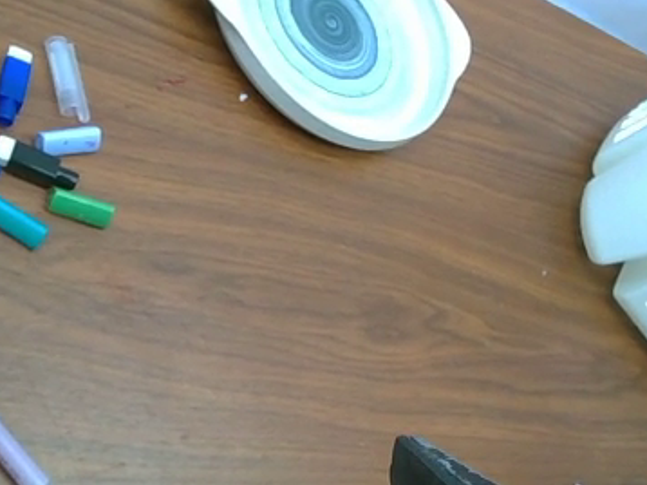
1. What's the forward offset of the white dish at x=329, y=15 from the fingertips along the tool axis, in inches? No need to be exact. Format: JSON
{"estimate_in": 15}
